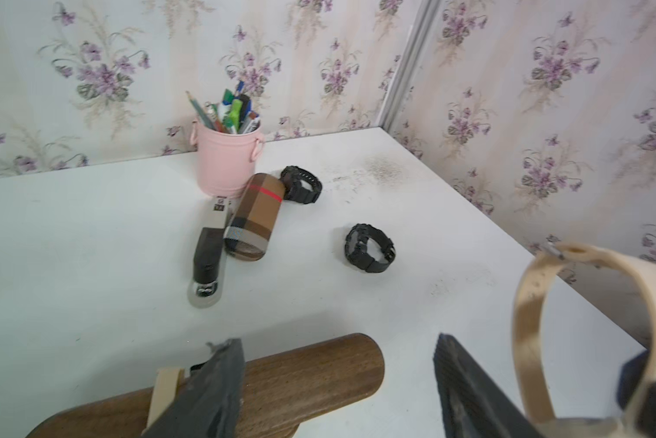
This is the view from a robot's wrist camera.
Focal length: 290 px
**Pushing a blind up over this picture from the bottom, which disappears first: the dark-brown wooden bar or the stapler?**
the dark-brown wooden bar

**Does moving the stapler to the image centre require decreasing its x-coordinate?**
no

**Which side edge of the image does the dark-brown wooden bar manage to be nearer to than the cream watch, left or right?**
left

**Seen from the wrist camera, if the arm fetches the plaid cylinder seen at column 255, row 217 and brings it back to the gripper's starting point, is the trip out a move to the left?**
yes

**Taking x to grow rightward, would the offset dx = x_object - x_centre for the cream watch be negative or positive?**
positive

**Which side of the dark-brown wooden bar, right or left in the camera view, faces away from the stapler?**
right

